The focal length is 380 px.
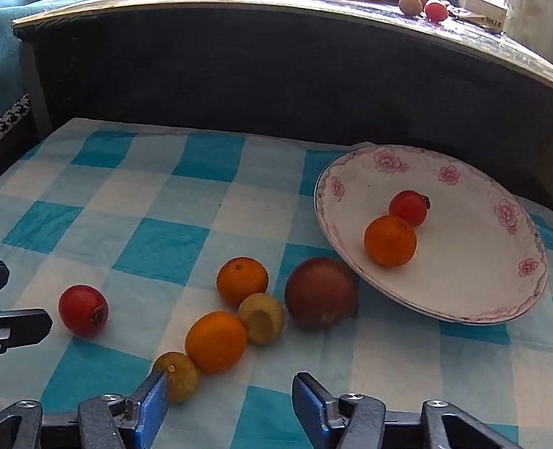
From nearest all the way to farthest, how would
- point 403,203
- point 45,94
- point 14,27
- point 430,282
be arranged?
1. point 430,282
2. point 403,203
3. point 14,27
4. point 45,94

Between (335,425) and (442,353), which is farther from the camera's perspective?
(442,353)

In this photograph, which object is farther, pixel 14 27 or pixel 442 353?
pixel 14 27

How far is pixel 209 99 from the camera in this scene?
0.350 metres

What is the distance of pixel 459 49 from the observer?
0.838ft

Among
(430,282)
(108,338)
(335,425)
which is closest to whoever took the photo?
(335,425)

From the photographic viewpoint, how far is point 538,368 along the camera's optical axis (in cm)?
20.2

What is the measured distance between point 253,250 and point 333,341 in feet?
0.289

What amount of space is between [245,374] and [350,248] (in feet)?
0.357

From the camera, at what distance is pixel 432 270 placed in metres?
0.253

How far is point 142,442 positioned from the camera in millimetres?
77

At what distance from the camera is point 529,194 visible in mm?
326

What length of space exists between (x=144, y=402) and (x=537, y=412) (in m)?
0.230

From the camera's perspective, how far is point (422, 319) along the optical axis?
230mm

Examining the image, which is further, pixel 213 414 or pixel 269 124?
pixel 269 124

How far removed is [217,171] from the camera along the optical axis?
0.335 meters

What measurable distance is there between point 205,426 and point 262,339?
5.7 cm

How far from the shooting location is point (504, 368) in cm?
20.3

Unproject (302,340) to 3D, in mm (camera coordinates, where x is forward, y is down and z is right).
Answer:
(216, 67, 16)

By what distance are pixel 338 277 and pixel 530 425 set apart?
0.155 metres

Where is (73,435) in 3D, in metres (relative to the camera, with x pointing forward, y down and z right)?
(0.072, 0.049, -0.048)

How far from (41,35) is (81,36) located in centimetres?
5.4

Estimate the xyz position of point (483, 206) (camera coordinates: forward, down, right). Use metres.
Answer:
(0.297, -0.022, 0.179)
